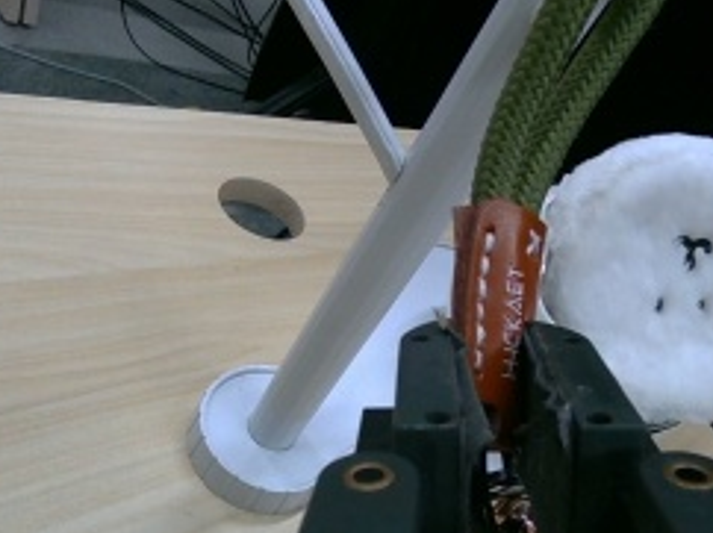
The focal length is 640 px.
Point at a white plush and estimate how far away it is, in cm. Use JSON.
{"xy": [693, 328], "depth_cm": 29.1}
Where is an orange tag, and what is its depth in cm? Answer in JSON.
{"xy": [502, 231], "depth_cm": 10.0}
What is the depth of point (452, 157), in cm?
16.0
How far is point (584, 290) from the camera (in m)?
0.26
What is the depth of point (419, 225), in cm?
17.3
